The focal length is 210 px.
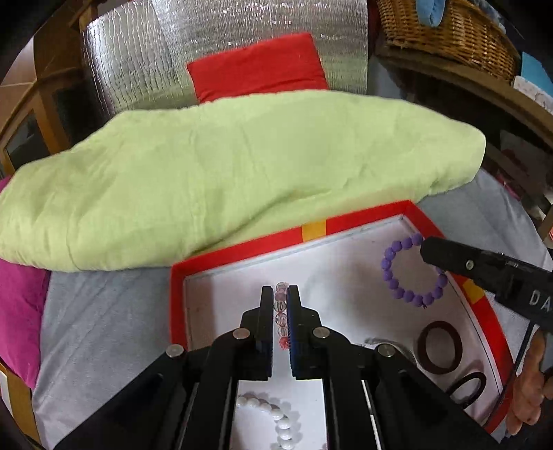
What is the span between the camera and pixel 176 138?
0.23m

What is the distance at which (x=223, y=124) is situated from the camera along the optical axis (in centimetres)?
23.7

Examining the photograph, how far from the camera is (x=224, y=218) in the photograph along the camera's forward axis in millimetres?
194

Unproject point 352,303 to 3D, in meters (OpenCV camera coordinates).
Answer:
(0.067, 0.057, 0.170)

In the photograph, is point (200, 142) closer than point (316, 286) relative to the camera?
No

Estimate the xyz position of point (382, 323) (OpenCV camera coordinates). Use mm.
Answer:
(91, 73, 154)

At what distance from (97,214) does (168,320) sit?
13.0 centimetres

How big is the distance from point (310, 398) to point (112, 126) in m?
0.57

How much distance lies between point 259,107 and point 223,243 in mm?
216

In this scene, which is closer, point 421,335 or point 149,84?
point 421,335

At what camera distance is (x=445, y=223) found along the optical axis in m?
0.22

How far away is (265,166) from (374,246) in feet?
0.45

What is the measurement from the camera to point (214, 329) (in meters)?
0.17

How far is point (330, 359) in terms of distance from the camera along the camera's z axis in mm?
64

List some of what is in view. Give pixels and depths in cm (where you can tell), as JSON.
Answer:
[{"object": "red cushion", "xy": [259, 65], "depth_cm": 48.2}, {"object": "red box", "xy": [241, 250], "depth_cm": 19.6}, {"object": "light green folded quilt", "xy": [225, 172], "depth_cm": 19.0}, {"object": "magenta pillow", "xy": [17, 311]}, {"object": "clear pink-striped bead bracelet", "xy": [281, 311]}, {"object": "white bead bracelet", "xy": [276, 415]}]

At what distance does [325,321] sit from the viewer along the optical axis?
6.42 inches

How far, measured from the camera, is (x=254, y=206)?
0.655 feet
